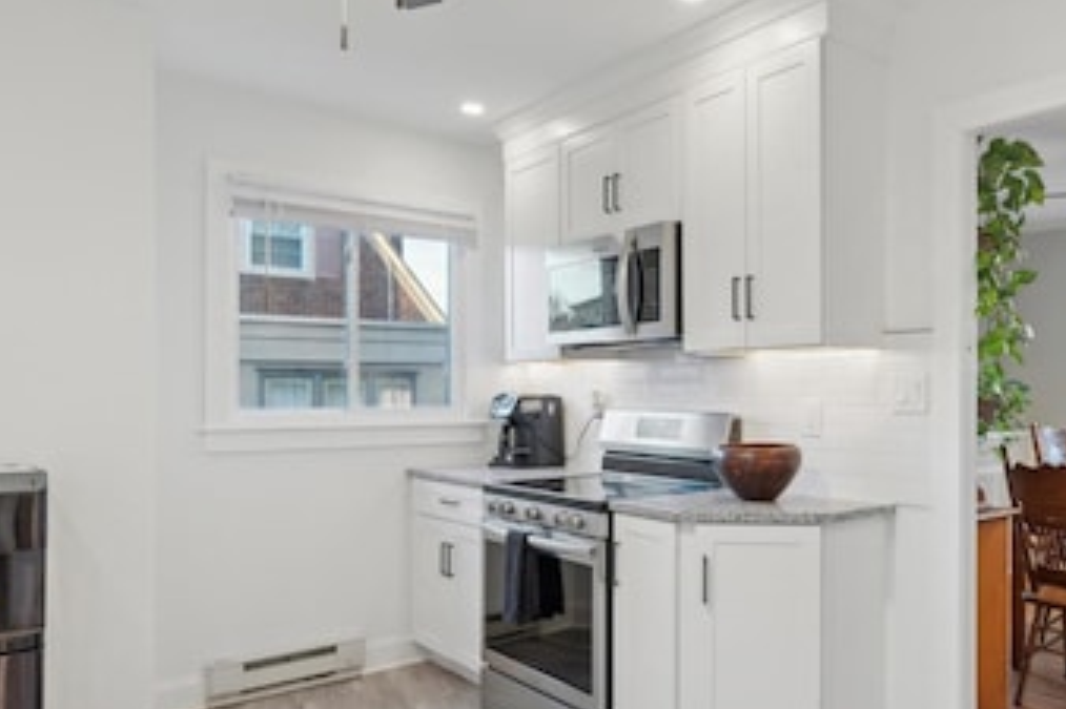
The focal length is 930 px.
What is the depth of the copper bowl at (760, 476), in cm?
303.5
